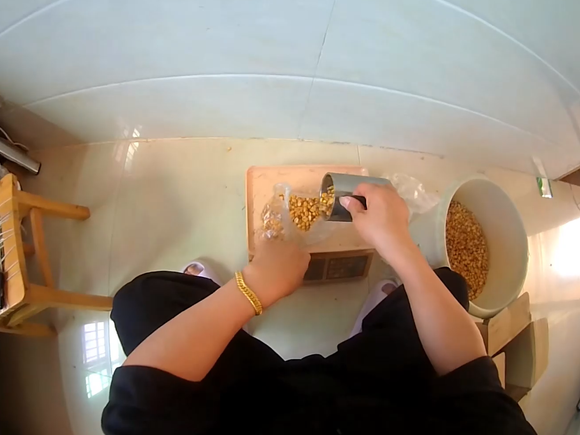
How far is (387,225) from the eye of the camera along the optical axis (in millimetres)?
338

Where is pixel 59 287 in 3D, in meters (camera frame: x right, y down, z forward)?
(-0.755, 0.235, 0.636)

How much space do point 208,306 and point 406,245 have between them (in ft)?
0.83

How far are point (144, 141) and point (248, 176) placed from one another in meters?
0.43

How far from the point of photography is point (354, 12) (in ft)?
1.29

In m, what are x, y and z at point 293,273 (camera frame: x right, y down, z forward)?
(0.004, 0.074, 0.358)

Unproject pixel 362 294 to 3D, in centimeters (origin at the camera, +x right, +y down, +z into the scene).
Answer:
(21.0, 22.3, 74.8)

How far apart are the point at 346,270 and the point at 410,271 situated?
40.7 centimetres

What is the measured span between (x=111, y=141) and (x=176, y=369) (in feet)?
2.90

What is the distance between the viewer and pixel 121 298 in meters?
0.29

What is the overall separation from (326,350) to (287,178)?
1.589ft

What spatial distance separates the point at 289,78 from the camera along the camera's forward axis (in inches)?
23.21

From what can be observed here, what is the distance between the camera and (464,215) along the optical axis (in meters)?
0.66

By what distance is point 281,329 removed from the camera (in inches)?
27.91

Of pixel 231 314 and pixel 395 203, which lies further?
pixel 395 203

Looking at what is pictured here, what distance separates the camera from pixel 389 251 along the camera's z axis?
33.2 cm

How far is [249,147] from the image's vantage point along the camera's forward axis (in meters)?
0.85

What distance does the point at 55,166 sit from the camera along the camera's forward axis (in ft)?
2.48

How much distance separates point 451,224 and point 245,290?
0.61 m
